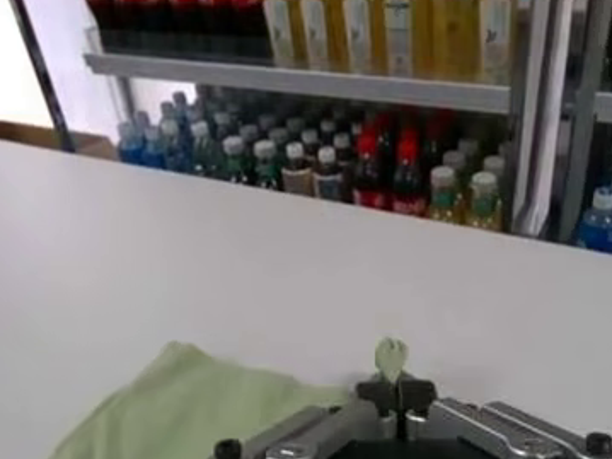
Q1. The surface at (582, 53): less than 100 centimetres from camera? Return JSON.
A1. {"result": true}

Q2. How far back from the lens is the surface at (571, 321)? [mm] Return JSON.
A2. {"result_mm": 248}

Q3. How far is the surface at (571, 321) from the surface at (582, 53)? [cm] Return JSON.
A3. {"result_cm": 56.4}

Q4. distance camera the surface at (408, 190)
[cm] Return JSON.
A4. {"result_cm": 94.0}

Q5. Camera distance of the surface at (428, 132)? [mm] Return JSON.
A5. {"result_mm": 988}

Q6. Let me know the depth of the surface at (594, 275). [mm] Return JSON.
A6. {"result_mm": 275}

